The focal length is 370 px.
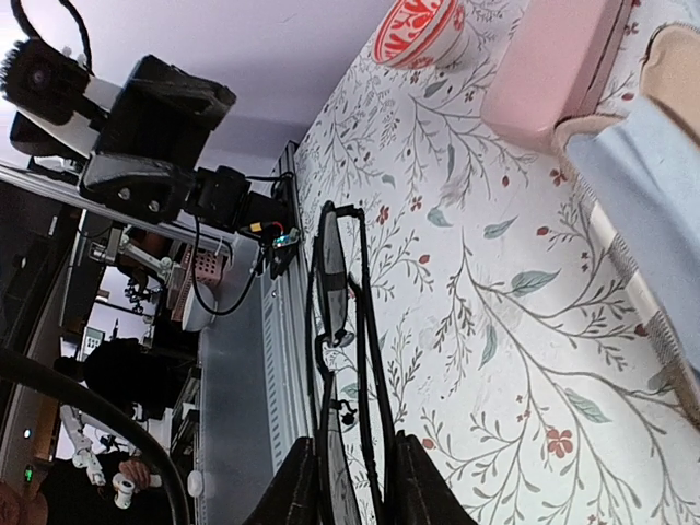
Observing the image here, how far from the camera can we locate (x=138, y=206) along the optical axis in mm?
202

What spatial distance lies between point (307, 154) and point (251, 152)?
0.639 ft

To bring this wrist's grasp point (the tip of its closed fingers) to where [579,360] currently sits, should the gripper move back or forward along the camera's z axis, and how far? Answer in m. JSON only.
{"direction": "forward", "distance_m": 0.060}

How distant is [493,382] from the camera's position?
0.632ft

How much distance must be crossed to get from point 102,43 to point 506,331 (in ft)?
2.48

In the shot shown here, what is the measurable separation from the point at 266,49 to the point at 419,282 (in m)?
0.54

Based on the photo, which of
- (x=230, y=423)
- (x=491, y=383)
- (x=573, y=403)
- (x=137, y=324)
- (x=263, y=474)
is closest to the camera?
(x=573, y=403)

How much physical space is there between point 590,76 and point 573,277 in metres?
0.11

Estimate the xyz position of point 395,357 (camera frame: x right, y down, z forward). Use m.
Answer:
(0.032, 0.072, 0.271)

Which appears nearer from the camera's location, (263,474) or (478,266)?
(478,266)

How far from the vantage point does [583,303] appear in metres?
0.16

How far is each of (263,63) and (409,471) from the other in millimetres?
682

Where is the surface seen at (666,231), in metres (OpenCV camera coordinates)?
(0.136, -0.013, 0.121)

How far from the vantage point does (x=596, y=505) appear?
11.8cm

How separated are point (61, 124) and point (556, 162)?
0.30 metres

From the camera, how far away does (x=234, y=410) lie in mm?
531

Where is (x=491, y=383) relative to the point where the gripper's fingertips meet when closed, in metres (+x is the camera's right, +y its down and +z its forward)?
(0.078, 0.017, 0.101)

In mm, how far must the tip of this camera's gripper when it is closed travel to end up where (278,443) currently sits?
337

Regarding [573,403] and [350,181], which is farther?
[350,181]

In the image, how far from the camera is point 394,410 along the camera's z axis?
25.2cm

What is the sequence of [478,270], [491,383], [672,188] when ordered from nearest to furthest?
[672,188], [491,383], [478,270]

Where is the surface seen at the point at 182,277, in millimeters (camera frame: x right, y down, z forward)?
(-437, 43, 895)

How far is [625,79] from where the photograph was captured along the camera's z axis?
0.527 feet

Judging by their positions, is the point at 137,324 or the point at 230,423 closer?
the point at 230,423

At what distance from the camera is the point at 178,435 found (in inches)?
30.95

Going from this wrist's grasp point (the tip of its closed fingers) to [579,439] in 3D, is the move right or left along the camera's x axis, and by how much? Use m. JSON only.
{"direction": "right", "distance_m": 0.105}

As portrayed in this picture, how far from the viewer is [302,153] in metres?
0.62
